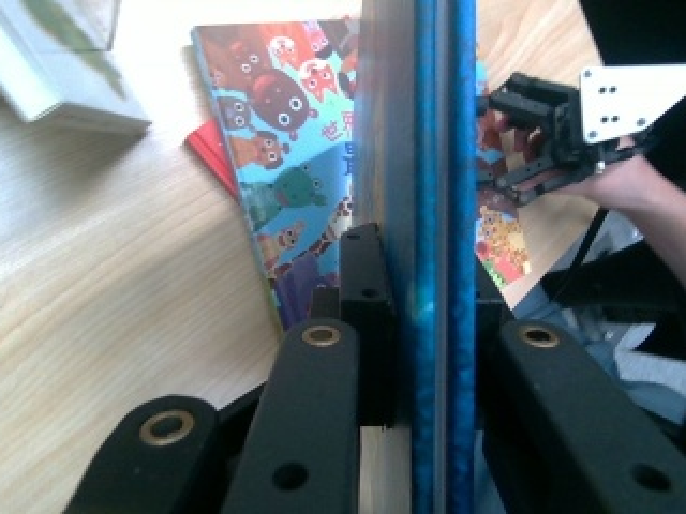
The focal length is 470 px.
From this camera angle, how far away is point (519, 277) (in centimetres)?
45.6

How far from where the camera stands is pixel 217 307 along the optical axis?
12.99 inches

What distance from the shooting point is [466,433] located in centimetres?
6.8

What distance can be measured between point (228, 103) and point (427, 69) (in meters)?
0.276

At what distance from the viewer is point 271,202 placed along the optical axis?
0.331 m

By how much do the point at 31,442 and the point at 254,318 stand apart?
0.495ft

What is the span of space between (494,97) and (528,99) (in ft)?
0.093

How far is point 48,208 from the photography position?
283 mm

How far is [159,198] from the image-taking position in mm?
314

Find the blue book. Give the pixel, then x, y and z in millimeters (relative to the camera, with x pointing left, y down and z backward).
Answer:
(429,215), at (-13, -6, -69)

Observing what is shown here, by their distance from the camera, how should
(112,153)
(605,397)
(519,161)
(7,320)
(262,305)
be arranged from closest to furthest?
(605,397) < (7,320) < (112,153) < (262,305) < (519,161)

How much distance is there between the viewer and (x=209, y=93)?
0.317 meters

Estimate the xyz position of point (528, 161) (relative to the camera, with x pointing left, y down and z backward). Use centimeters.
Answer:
(-16.4, -8.4, -40.5)

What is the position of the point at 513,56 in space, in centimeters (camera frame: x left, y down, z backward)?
(-18.4, -21.6, -49.4)

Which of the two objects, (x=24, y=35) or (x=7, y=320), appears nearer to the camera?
(x=24, y=35)

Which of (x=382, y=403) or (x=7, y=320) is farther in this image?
(x=7, y=320)

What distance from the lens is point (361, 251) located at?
0.341 feet

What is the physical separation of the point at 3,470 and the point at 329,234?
0.246 metres
